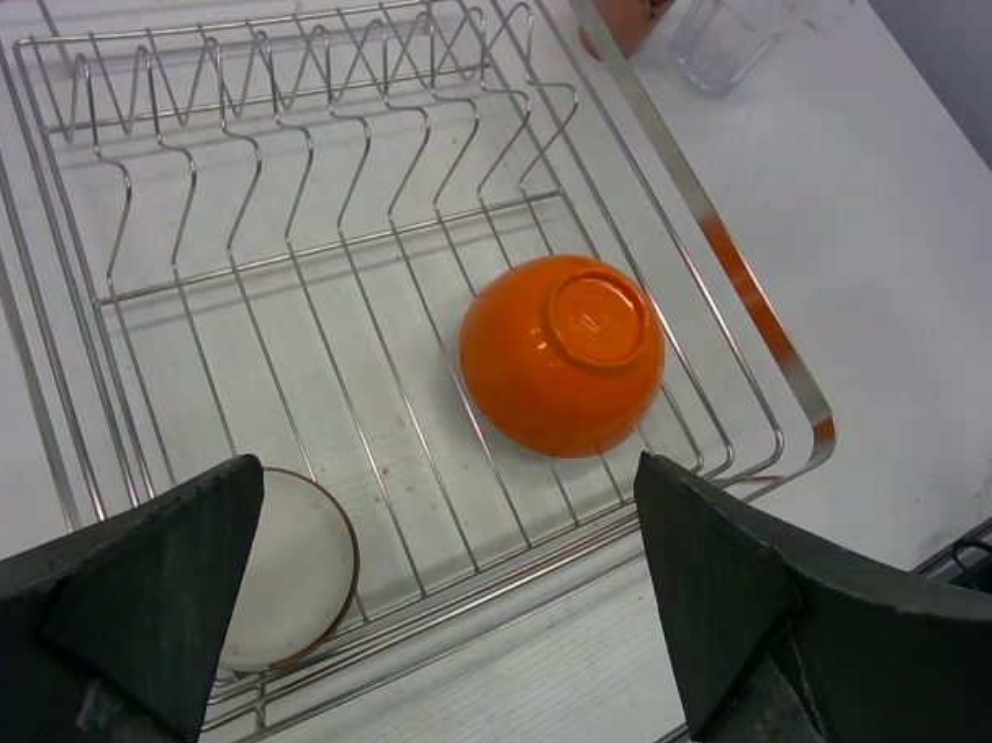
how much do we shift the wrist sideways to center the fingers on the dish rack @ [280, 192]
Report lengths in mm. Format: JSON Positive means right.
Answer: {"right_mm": -110}
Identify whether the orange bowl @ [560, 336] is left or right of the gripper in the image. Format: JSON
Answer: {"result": "right"}
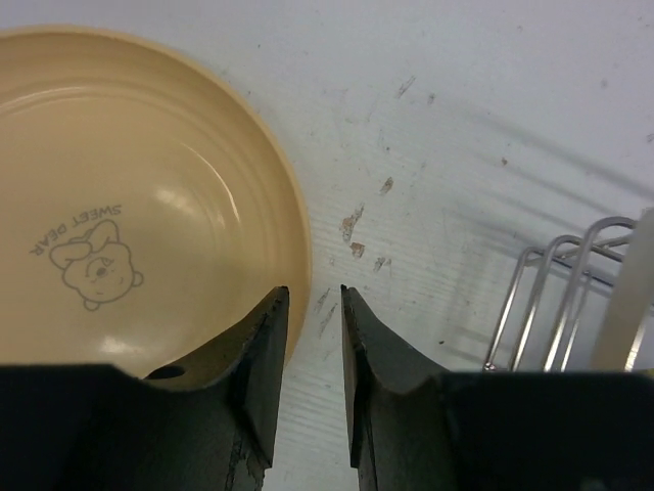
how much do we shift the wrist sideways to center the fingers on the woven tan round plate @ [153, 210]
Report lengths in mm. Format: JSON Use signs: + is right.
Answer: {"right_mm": -79}
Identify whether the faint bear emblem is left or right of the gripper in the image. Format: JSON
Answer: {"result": "left"}
